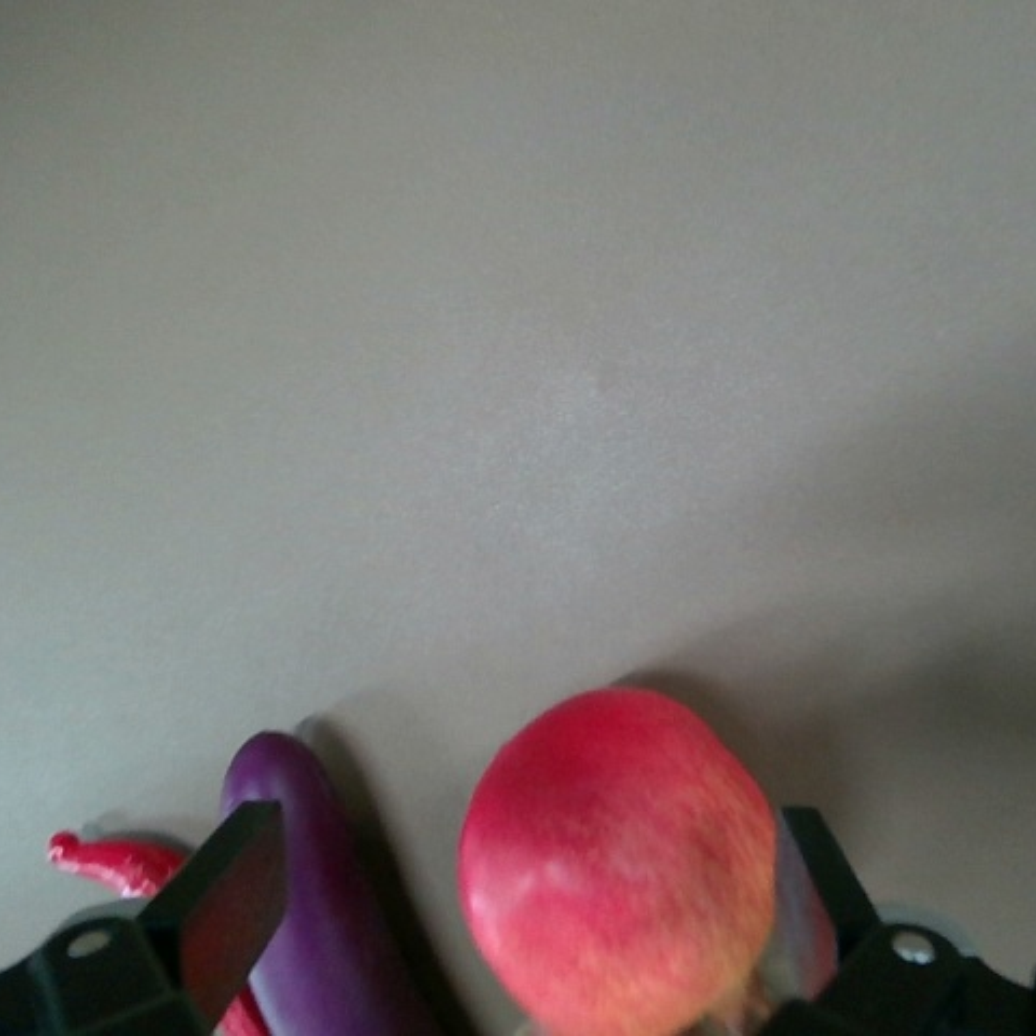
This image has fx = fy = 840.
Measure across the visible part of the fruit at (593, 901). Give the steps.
True size ~ 7.0 cm
Endpoints: (487, 962), (769, 803)
Size in the image = sqrt((769 - 487)**2 + (962 - 803)**2) = 324 px
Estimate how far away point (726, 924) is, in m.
0.167
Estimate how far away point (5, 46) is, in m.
0.275
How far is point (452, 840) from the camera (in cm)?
25.7
